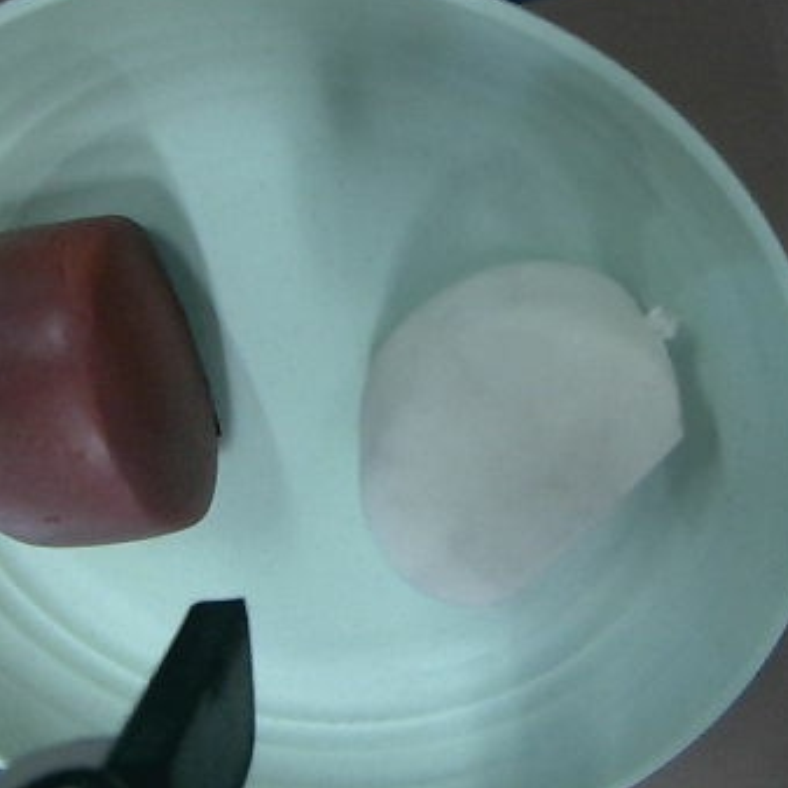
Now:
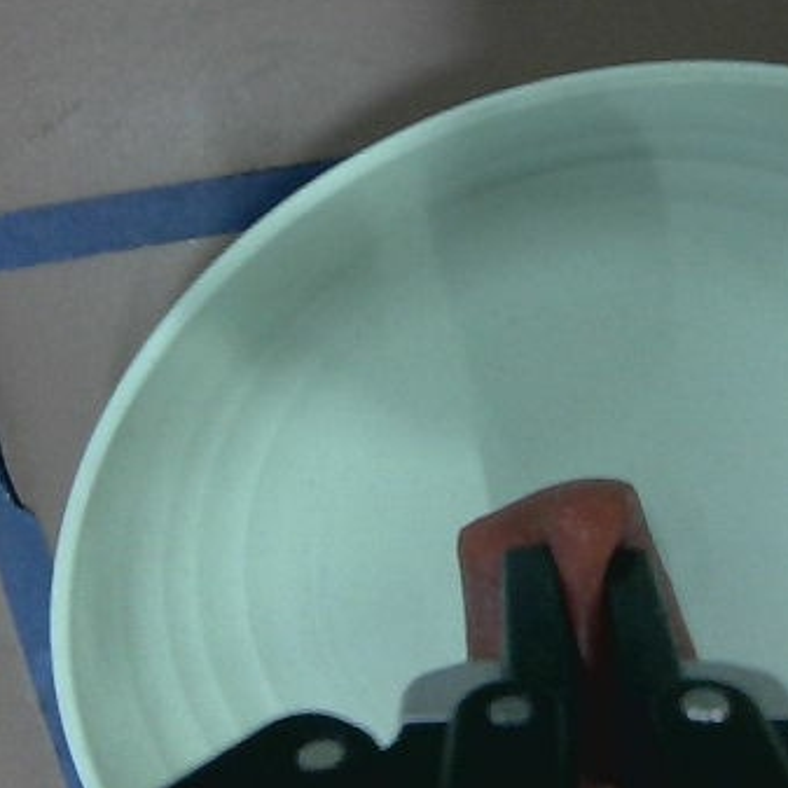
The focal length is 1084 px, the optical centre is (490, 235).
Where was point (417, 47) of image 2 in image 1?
out of view
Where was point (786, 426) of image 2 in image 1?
[433, 299]
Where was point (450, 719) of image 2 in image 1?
on the gripper
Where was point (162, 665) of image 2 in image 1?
out of view
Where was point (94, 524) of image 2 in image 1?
out of view
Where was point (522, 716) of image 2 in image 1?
on the gripper
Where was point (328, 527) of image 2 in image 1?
hidden
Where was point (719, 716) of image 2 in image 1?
on the gripper
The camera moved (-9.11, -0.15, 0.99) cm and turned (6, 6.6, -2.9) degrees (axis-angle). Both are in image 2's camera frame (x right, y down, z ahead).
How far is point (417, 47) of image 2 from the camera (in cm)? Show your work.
Match in image 1: out of view, so can't triangulate
Depth by eye ≈ 18.0 cm
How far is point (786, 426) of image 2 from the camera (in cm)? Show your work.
Match in image 1: (433, 299)
Lens distortion: small
Without the rotation = (433, 299) rotated by (-6, -6.6, 2.9) degrees = (299, 409)
Disparity in x = 299 - 786 = -487 px
Pixels from centre = 299 - 490 = -191 px
Depth = (focal length × move right - pixels from centre × move ahead) / disparity = (1084 × (-9.11) - (-191) × 0.99) / (-487) = (-9875.24 - (-189.09)) / (-487) = -9686.15 / (-487) = 19.9 cm
